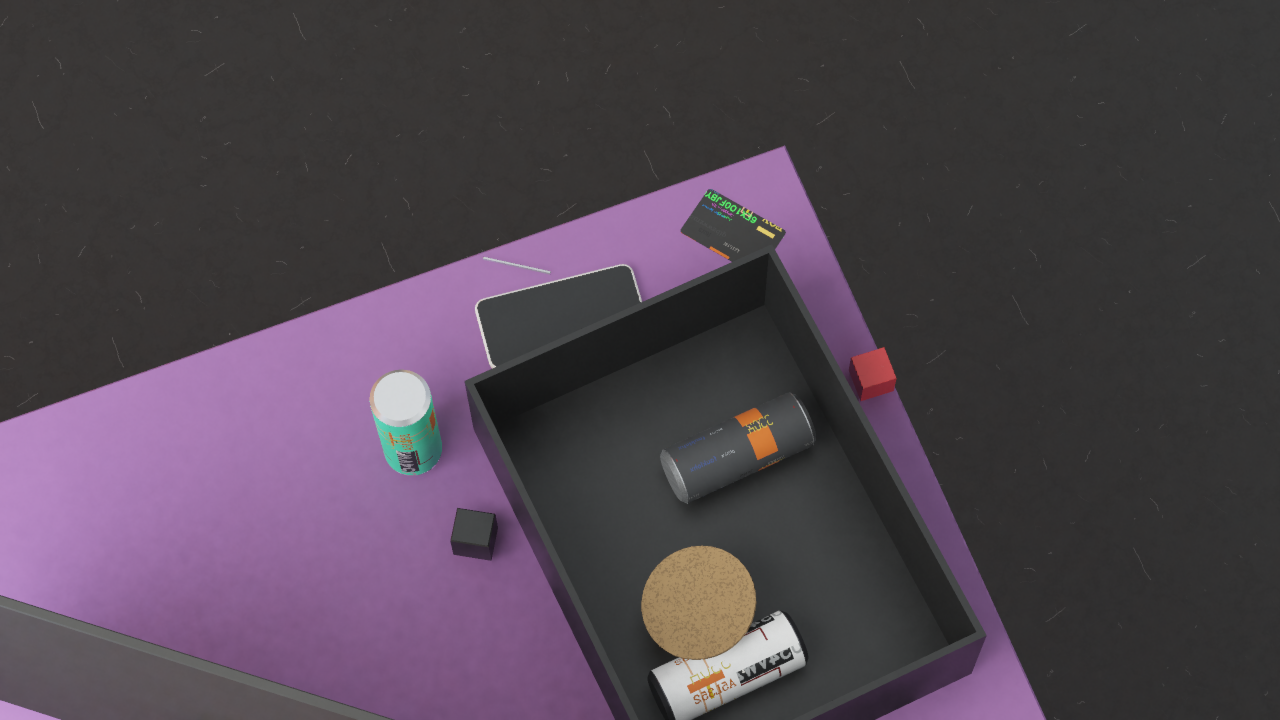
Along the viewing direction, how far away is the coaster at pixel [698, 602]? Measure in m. Approximately 2.30 meters.
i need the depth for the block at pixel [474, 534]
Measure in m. Maybe 2.34 meters.
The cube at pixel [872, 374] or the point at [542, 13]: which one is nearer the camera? The cube at pixel [872, 374] is closer.
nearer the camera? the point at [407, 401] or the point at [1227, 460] Going with the point at [407, 401].
